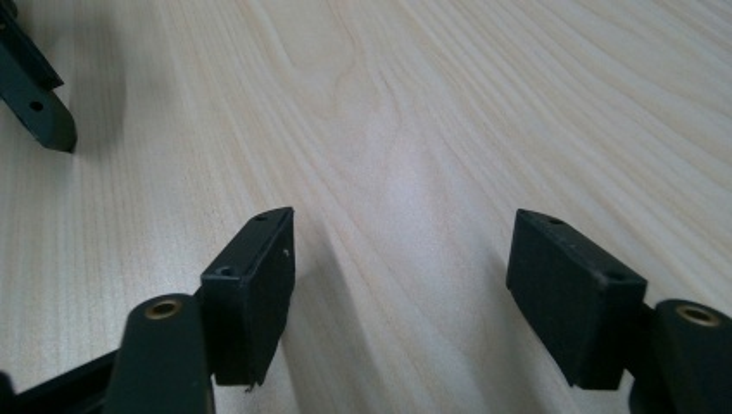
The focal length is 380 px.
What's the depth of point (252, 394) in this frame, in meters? About 0.09 m.
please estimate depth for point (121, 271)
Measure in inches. It's about 4 in away.
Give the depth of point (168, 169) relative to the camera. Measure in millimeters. The depth is 129 mm.
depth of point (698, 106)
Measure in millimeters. I'd estimate 142 mm.
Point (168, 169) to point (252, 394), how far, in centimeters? The distance is about 8 cm.
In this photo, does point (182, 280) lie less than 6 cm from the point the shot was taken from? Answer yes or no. No.
